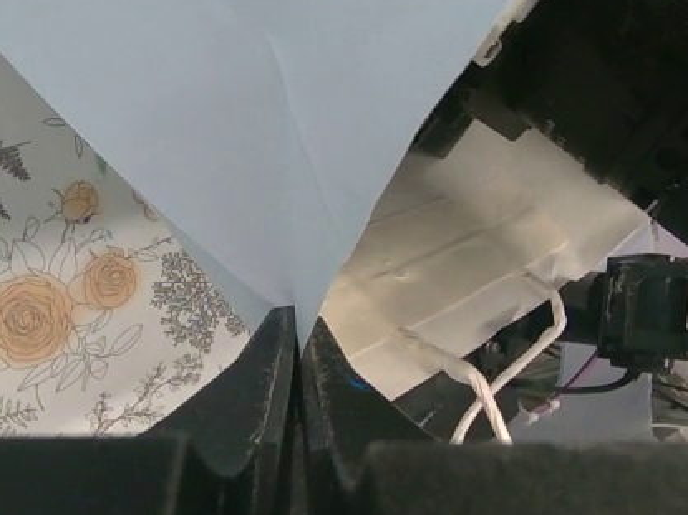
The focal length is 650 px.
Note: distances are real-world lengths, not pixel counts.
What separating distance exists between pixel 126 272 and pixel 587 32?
0.740ft

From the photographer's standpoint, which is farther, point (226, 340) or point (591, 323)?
point (591, 323)

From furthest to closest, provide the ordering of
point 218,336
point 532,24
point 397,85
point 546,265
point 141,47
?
point 218,336
point 546,265
point 532,24
point 141,47
point 397,85

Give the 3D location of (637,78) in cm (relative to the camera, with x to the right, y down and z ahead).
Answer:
(7.9, -4.8, 17.8)

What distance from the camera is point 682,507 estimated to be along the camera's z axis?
0.032 metres

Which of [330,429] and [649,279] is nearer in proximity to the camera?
[330,429]

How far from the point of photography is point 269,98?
14.8 centimetres

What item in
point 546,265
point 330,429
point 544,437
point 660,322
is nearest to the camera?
point 330,429

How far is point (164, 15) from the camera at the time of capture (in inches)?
6.10

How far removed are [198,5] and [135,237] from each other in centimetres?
18.4

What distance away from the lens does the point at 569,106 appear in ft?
0.634

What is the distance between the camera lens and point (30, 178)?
0.904 ft

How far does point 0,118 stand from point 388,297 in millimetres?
179

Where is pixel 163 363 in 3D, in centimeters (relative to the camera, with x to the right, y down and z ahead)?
(-9.2, 5.4, 32.6)

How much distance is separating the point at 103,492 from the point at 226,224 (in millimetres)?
132

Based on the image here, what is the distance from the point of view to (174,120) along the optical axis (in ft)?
0.530

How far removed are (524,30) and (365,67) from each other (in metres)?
0.079

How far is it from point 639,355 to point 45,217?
42.4cm

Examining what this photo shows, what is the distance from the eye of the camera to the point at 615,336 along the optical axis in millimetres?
512

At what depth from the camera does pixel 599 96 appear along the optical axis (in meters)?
0.186

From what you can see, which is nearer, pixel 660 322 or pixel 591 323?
pixel 660 322

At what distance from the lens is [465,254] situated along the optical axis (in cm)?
27.2

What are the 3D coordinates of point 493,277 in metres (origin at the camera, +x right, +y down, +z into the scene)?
(0.060, 0.008, 0.269)
